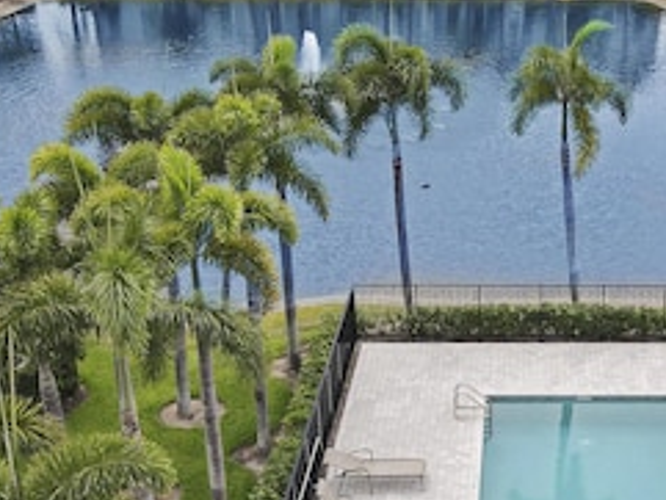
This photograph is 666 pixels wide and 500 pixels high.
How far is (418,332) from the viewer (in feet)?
95.1

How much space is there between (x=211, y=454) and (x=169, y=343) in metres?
2.19

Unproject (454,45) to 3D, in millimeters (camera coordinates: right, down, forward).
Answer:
(5514, -9242, 58749)

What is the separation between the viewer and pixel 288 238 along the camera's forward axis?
2269cm

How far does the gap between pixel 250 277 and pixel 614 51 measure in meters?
40.1

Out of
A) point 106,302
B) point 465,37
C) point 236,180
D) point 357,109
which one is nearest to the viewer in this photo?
point 106,302

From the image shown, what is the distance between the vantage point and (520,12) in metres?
64.2

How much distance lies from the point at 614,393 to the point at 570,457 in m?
2.19

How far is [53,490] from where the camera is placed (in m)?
13.5

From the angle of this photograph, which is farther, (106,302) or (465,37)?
(465,37)

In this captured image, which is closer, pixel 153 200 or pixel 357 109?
pixel 153 200

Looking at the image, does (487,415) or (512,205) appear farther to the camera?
(512,205)

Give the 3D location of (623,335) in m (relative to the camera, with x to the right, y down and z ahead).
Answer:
(6.47, 1.91, 28.33)

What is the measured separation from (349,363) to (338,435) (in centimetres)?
318

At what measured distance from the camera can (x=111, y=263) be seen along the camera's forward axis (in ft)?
55.7

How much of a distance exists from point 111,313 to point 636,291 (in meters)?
17.2

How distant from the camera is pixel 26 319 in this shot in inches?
663

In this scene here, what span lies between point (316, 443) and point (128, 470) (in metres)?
10.2

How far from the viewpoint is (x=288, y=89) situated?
27.2 m

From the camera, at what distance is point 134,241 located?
58.9 feet

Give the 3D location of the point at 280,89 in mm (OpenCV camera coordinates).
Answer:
(-1026, -3270, 27177)

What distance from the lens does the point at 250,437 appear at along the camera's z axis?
83.5 ft

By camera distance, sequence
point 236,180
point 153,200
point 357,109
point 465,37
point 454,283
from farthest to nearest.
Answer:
point 465,37 → point 454,283 → point 357,109 → point 236,180 → point 153,200
